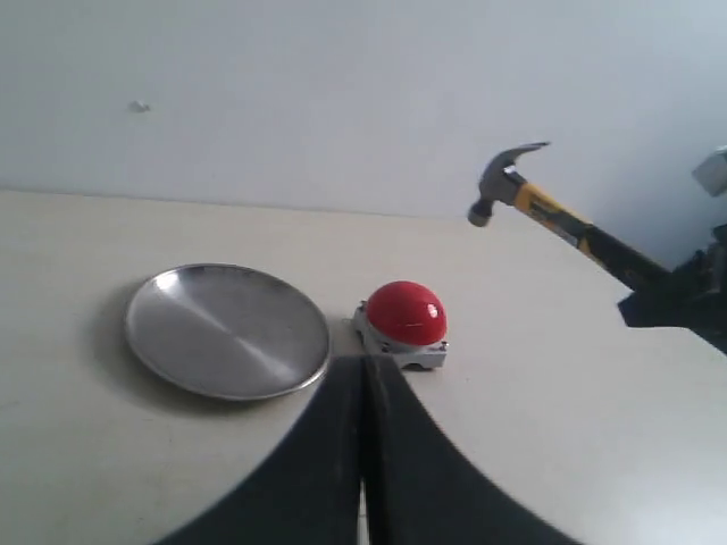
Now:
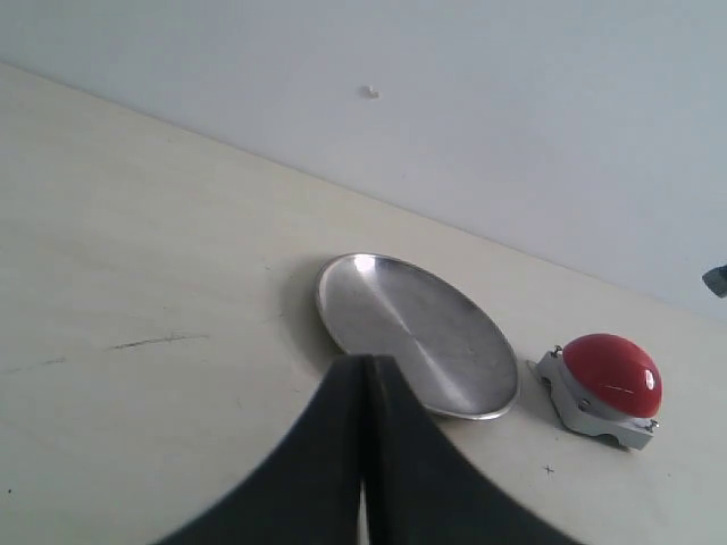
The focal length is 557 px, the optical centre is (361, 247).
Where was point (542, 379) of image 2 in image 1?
[356, 332]
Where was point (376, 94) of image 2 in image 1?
[147, 107]
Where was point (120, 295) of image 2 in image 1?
out of view
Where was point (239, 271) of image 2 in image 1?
[42, 327]
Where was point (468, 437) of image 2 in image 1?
[288, 407]
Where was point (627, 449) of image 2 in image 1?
[431, 369]
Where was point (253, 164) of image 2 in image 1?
[44, 201]
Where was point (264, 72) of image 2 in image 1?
[23, 110]
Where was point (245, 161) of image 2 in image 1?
[34, 201]
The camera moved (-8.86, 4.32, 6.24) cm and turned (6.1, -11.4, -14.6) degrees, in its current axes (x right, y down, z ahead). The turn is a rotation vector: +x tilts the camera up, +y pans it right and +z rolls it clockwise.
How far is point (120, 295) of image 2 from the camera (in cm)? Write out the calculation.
Same point in image 1: out of view, so can't triangulate
Depth by eye: about 38.6 cm
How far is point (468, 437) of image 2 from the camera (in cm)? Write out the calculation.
Same point in image 1: (288, 407)
Lens distortion: small
With the camera's turn undone = (288, 407) rotated by (-6.1, 11.4, 14.6) degrees = (351, 460)
Disparity in x = 351 - 468 = -117 px
Pixels from centre = 351 - 361 = -10 px
Depth = (focal length * move right - pixels from centre * move ahead) / disparity = (557 * (-8.86) - (-10) * 6.24) / (-117) = (-4935.02 - (-62.4)) / (-117) = -4872.62 / (-117) = 41.6 cm
